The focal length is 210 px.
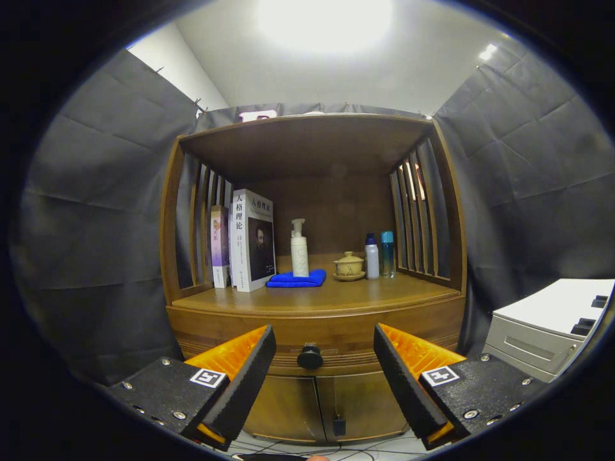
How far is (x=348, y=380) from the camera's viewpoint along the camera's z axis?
26.6 centimetres

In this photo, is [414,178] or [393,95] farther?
[393,95]

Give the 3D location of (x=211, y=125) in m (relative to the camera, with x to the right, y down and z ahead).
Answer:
(-0.715, -0.889, 1.238)

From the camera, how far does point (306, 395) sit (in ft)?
0.871

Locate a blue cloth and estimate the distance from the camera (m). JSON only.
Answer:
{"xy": [292, 281], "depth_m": 0.502}

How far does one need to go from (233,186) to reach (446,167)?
0.636 m

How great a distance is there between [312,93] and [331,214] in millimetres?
2000

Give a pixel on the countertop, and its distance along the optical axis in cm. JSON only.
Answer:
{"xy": [317, 298], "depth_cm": 38.3}

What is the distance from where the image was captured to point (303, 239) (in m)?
0.569

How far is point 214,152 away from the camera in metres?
0.445

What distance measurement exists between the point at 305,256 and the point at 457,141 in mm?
1345

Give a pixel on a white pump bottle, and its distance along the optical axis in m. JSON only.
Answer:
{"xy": [299, 250], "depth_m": 0.560}

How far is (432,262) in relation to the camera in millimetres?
388

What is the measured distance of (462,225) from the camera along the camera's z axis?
28.4 cm

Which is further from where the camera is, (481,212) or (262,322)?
(481,212)

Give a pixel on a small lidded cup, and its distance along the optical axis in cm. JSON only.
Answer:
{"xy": [349, 264], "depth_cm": 52.9}

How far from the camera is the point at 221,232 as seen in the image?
514 mm

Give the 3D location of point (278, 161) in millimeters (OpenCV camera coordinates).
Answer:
(-82, -218, 544)

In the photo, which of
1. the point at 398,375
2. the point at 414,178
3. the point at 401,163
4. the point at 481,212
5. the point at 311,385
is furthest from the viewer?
the point at 481,212

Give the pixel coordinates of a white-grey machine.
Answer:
[548,326]

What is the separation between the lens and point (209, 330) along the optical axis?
292 mm

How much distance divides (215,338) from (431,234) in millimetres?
482
